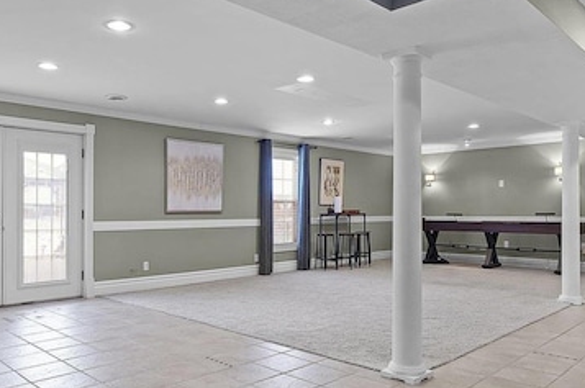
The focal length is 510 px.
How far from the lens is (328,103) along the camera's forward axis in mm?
6326

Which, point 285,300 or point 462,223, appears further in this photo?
point 462,223

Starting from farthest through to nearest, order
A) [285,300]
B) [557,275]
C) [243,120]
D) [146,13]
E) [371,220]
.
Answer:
[371,220]
[557,275]
[243,120]
[285,300]
[146,13]

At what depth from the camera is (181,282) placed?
286 inches

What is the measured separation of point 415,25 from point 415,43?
31 cm

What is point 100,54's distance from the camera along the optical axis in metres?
4.21

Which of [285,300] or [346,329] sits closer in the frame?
[346,329]

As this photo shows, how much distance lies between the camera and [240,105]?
6.37m

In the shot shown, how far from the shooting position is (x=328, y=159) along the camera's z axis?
10.1 m

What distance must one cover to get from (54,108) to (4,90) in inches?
26.0

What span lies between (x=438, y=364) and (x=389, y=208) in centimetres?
813

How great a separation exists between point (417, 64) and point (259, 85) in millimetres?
2261

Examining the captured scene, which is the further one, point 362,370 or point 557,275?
point 557,275

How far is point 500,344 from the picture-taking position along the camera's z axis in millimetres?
4302

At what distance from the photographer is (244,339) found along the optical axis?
4294 millimetres

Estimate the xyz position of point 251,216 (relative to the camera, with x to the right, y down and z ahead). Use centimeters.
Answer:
(-70, 39, 845)

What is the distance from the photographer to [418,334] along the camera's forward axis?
3.44 m

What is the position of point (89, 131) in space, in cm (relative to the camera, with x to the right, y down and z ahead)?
(-255, -78, 625)

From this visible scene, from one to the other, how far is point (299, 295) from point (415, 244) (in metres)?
3.30

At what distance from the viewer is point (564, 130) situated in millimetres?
6369

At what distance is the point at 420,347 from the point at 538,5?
84.0 inches

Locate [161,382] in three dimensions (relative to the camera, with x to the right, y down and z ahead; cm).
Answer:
(-84, 121, 315)

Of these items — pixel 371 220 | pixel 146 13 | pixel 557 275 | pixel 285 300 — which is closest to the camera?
pixel 146 13
